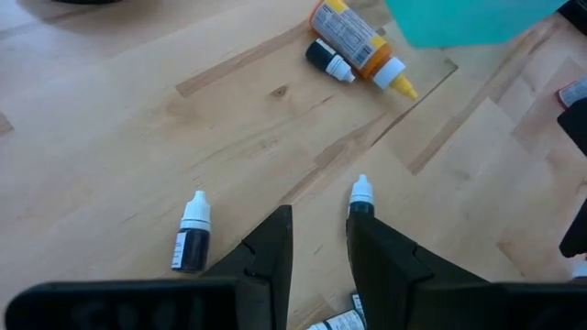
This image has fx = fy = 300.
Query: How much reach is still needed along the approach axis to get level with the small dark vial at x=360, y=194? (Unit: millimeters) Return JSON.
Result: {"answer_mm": 100}
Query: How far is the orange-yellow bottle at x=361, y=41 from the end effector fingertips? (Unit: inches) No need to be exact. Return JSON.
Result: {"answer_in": 8}
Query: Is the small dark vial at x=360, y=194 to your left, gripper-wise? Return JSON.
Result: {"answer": false}
